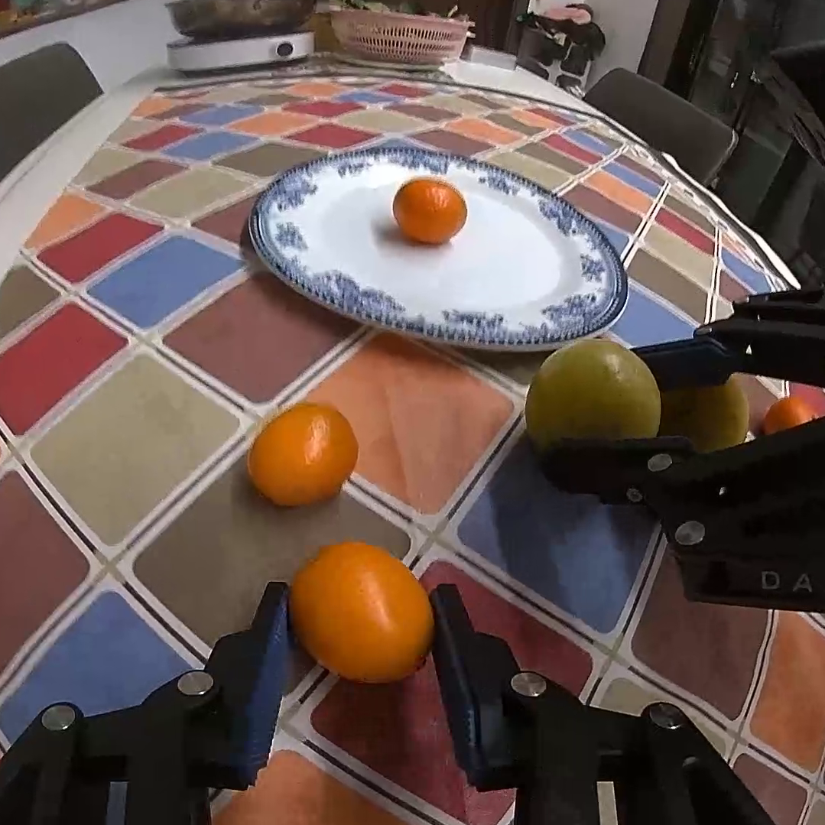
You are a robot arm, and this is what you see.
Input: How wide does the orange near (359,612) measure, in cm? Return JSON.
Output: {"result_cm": 3.6}
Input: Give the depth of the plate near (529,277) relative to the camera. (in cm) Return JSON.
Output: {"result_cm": 22.9}
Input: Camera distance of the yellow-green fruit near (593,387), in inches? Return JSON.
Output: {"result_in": 5.2}
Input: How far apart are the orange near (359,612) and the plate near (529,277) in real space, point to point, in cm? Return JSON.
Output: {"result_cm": 21.1}
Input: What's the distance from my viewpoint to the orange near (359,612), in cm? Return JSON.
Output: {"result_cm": 10.0}
